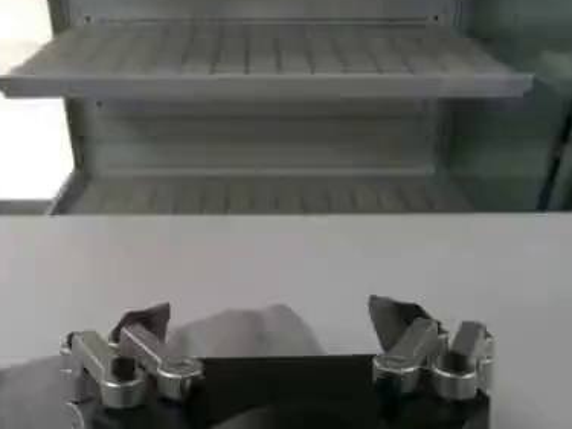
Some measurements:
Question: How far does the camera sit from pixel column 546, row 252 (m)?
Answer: 0.328 metres

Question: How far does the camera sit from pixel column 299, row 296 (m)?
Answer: 0.285 metres

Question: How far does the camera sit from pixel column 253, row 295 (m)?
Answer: 0.285 metres

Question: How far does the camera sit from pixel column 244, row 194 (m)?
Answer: 1.230 metres

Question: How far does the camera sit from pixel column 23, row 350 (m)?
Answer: 0.245 metres

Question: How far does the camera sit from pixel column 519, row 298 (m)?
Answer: 0.291 metres

